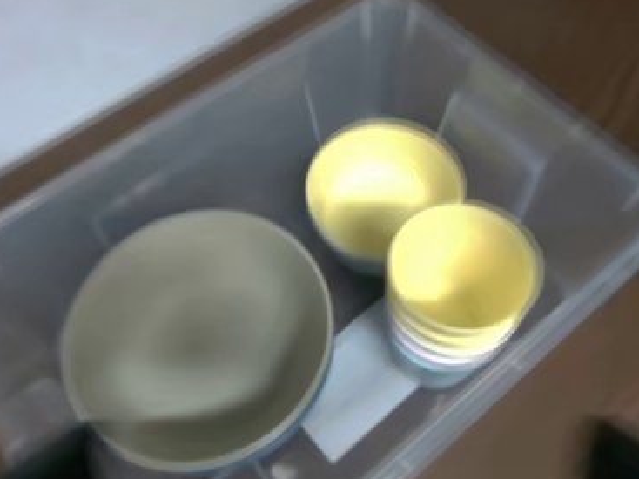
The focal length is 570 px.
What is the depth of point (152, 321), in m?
0.394
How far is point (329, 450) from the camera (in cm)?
40.5
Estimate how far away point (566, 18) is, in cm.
61.6
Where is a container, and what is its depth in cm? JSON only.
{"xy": [385, 61], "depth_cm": 47.6}
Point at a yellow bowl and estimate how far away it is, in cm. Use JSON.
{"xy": [385, 173], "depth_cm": 46.9}
